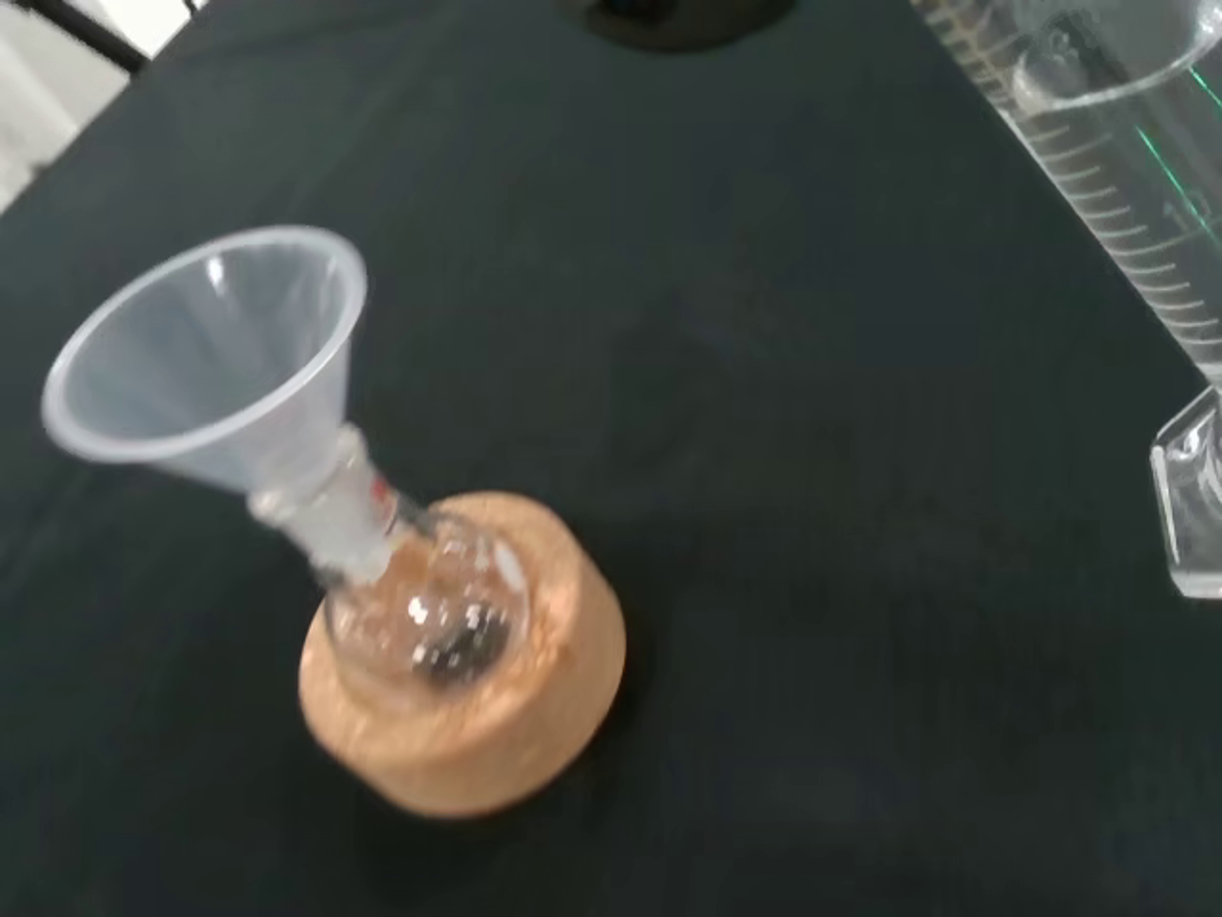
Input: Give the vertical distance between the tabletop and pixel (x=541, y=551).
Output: 3.9 cm
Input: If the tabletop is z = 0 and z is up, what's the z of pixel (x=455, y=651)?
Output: 4.5 cm
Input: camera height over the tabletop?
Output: 24.2 cm
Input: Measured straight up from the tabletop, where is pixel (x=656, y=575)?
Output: 0.0 cm
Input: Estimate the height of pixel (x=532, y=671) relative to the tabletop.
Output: 3.4 cm
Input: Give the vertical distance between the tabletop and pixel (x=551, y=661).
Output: 3.3 cm
